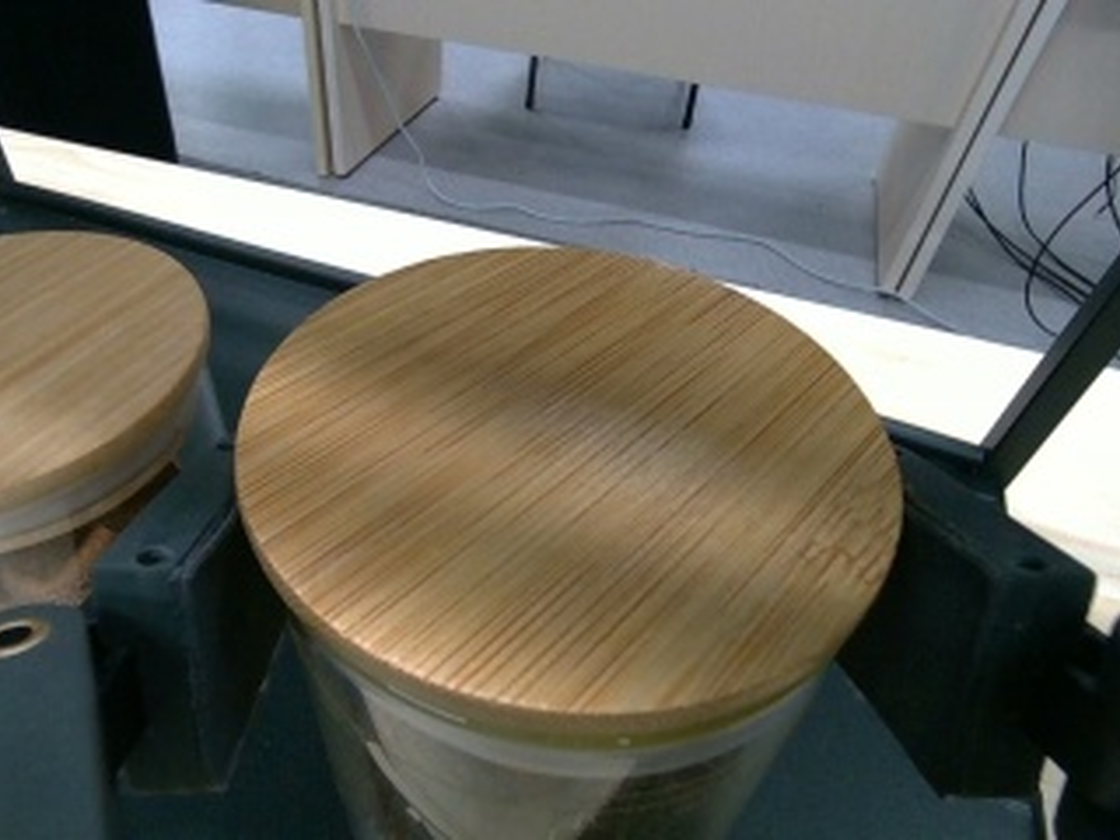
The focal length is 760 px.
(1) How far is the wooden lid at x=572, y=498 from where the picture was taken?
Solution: Depth: 6.2cm.
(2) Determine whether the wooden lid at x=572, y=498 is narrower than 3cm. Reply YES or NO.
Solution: NO
